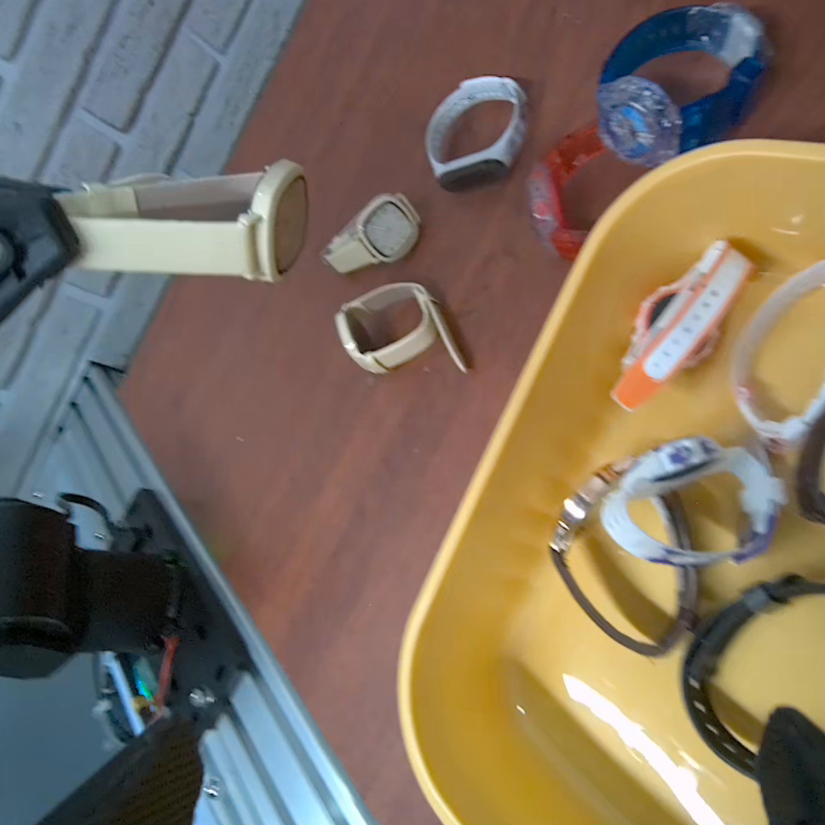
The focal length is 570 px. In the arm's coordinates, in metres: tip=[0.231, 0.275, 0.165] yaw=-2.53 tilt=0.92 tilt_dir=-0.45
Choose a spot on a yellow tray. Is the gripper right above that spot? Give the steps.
Yellow tray: at (579, 793)
Where the gripper would land: (696, 680)
Error right in the image ≈ -0.053 m
Error up in the image ≈ -0.043 m
Image right, in the arm's axes = (cos(yaw), sin(yaw)) = (cos(-2.53), sin(-2.53)) = (-0.819, -0.574)
Image up, in the arm's axes = (-sin(yaw), cos(yaw)) = (0.574, -0.819)
Move = error right × image right + error up × image up = -0.053 × (-0.819, -0.574) + (-0.043) × (0.574, -0.819) = (0.019, 0.066) m
Target = tip + move = (0.231, 0.275) + (0.019, 0.066) = (0.250, 0.341) m
Length of the move = √(0.019² + 0.066²) = 0.069 m
Lined up (within 0.02 m)? 0.069 ≥ 0.02, so no
